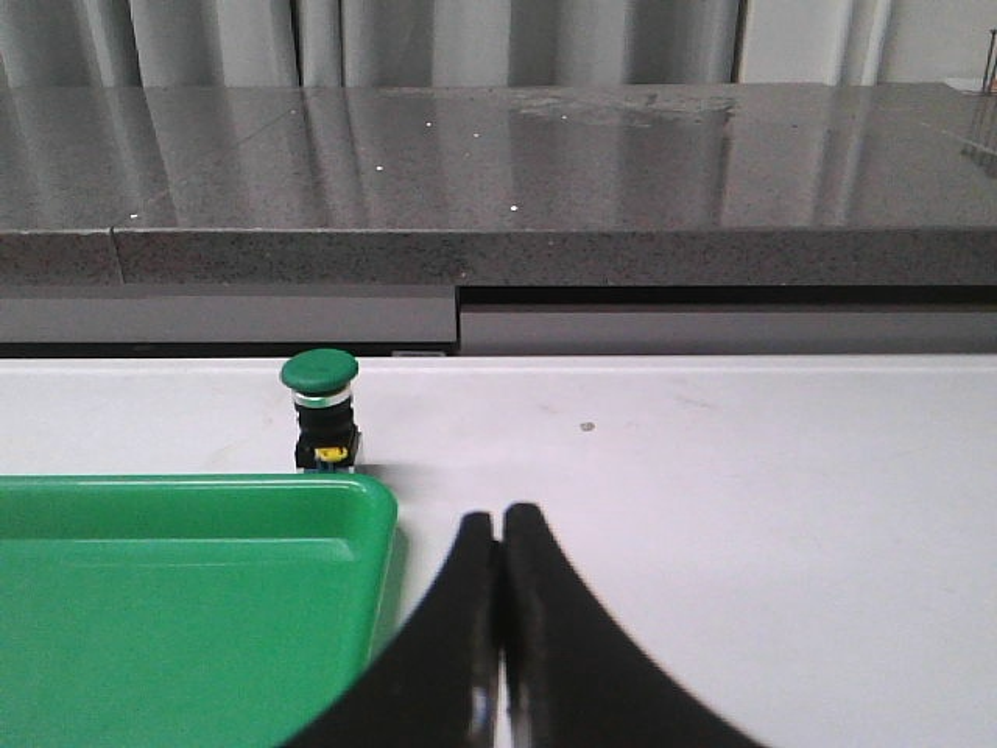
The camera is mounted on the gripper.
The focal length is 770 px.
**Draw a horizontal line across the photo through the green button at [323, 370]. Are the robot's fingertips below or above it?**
In the photo, the robot's fingertips are below the green button at [323, 370].

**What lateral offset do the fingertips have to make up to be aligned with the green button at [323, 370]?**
0.090 m left.

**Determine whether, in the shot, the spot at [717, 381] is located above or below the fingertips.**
The spot at [717, 381] appears above the fingertips in the shot.

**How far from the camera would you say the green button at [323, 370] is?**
I'd estimate 0.383 m.

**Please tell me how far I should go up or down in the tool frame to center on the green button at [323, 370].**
You'd move 0.070 m down.

